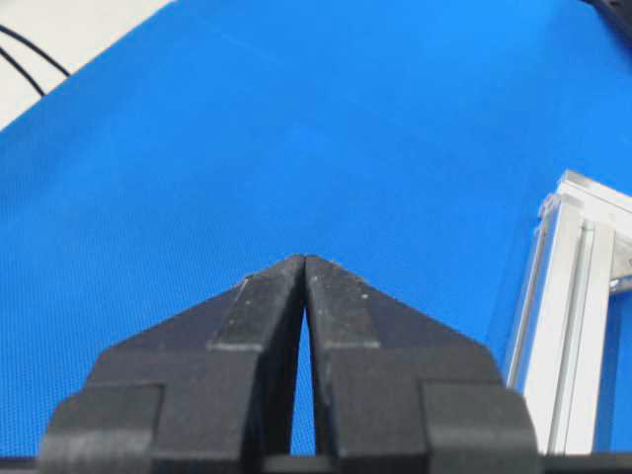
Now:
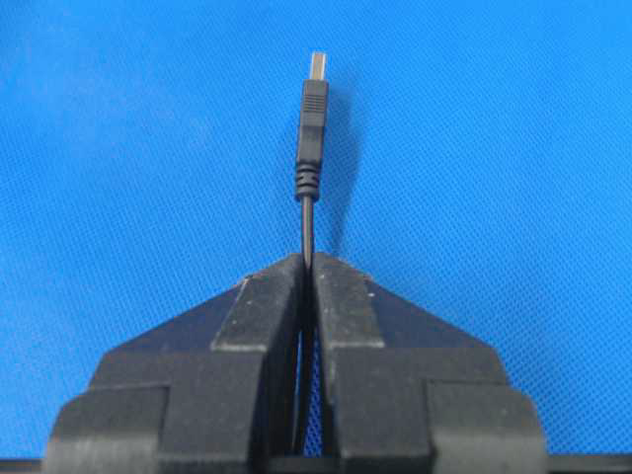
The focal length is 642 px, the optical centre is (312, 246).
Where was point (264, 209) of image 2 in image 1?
hidden
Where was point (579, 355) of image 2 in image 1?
out of view
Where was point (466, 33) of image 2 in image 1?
hidden
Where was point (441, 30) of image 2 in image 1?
hidden
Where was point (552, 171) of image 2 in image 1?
hidden
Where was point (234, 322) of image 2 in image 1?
on the gripper
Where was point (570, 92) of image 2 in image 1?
hidden
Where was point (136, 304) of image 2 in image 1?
hidden
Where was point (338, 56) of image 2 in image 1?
hidden
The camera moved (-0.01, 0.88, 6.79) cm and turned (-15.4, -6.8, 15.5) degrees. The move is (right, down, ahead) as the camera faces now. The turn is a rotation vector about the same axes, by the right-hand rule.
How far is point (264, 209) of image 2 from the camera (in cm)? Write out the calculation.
In image 1: hidden, so can't triangulate
Depth by eye ≈ 18.2 cm
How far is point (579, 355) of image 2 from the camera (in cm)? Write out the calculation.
In image 1: out of view, so can't triangulate
Depth by eye ≈ 16.1 cm
